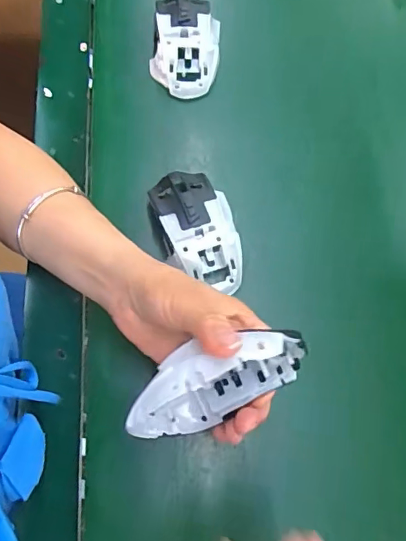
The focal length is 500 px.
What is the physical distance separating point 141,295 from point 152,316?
15 mm

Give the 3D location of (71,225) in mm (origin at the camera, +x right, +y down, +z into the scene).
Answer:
(-98, -33, 362)

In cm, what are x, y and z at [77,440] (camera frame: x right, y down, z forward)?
(-9.8, 13.2, 38.7)

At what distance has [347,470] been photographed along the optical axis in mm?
393

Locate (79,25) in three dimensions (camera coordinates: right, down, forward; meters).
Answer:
(-0.126, -0.249, 0.486)

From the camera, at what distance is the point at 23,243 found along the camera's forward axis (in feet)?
1.25

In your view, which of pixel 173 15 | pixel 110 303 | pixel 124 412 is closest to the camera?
pixel 110 303

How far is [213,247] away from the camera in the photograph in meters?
0.41

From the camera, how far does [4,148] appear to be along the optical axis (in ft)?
1.31

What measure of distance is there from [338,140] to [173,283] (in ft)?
0.84

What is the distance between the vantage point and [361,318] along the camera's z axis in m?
0.44

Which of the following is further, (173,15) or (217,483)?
(173,15)

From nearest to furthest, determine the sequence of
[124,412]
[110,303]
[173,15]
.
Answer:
1. [110,303]
2. [124,412]
3. [173,15]

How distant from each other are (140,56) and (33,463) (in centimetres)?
37.2

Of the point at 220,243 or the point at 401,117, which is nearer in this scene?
the point at 220,243

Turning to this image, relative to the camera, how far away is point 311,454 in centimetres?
39.7

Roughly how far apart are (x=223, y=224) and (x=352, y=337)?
14.7 centimetres

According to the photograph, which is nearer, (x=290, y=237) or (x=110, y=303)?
(x=110, y=303)

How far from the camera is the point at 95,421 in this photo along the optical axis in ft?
1.28

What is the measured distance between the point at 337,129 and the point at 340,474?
12.05 inches

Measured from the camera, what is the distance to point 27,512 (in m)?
0.37

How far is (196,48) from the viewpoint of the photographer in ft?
1.51

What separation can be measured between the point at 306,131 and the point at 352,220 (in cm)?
10.0
